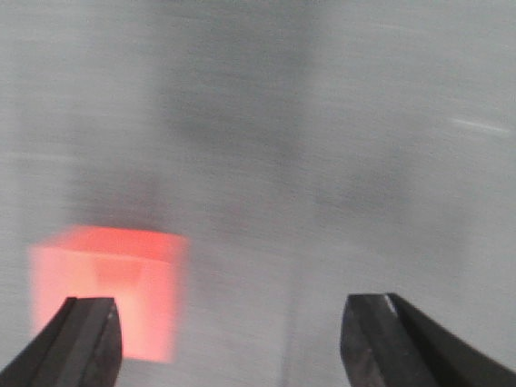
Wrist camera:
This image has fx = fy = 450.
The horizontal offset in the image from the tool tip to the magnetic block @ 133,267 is 1.4 inches left.
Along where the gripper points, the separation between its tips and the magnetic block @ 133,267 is 2.1 inches.
